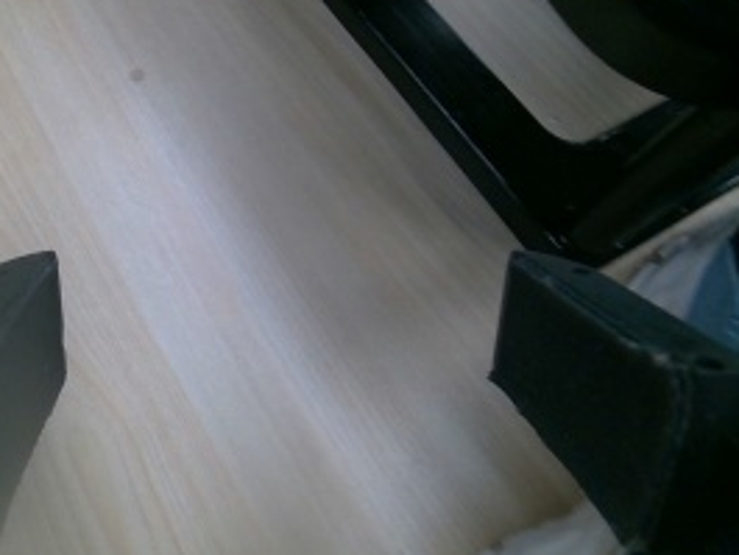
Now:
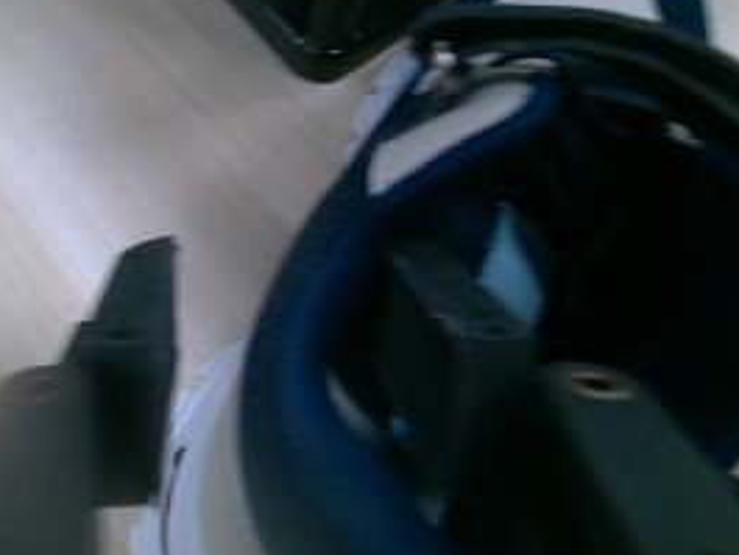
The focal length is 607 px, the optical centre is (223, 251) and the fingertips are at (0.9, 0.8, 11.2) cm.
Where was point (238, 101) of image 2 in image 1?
[485, 292]
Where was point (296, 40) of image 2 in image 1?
[554, 242]
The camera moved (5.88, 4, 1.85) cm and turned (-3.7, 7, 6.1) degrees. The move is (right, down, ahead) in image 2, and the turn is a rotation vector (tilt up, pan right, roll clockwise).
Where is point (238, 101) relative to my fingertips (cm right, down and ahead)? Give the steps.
In image 1: (485, 292)
Lens distortion: small
With the camera's turn undone = (485, 292) rotated by (3.7, -7, -6.1) degrees = (402, 229)
Parallax in x = 402 - 238 = 164 px
Pixels from centre = 402 - 223 = 179 px
Depth = (focal length * move right - pixels from centre * move ahead) / parallax = (607 * 5.88 - 179 * 1.85) / 164 = (3569.16 - 331.15) / 164 = 3238.01 / 164 = 19.7 cm
Right of the camera = (x - centre x) * depth / focal length = (238 - 223) * 19.7 / 607 = 0.5 cm
Down from the camera = (y - centre y) * depth / focal length = (101 - 251) * 19.7 / 607 = -4.9 cm
From the fingertips = (right, down, depth) - fingertips = (0.5, -4.9, 19.7) - (0.9, 0.8, 11.2) = (-0.4, -5.7, 8.5) cm
Would the fingertips close on that exact spot? no
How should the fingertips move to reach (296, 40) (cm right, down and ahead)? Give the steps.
In image 1: (554, 242)
Lens distortion: small
With the camera's turn undone = (554, 242) rotated by (3.7, -7, -6.1) degrees = (460, 175)
Parallax in x = 460 - 296 = 164 px
Pixels from centre = 460 - 223 = 237 px
Depth = (focal length * move right - pixels from centre * move ahead) / parallax = (607 * 5.88 - 237 * 1.85) / 164 = (3569.16 - 438.45) / 164 = 3130.71 / 164 = 19.1 cm
Right of the camera = (x - centre x) * depth / focal length = (296 - 223) * 19.1 / 607 = 2.3 cm
Down from the camera = (y - centre y) * depth / focal length = (40 - 251) * 19.1 / 607 = -6.6 cm
From the fingertips = (right, down, depth) - fingertips = (2.3, -6.6, 19.1) - (0.9, 0.8, 11.2) = (1.4, -7.4, 7.9) cm
Would the fingertips close on that exact spot? no
